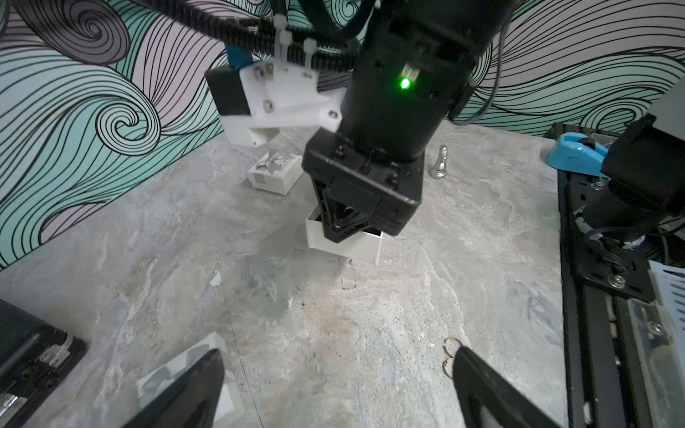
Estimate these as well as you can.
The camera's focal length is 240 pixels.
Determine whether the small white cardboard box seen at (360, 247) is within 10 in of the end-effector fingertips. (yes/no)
yes
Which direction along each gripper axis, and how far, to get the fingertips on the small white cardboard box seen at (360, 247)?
0.8 in right, 1.3 in down, 4.7 in forward
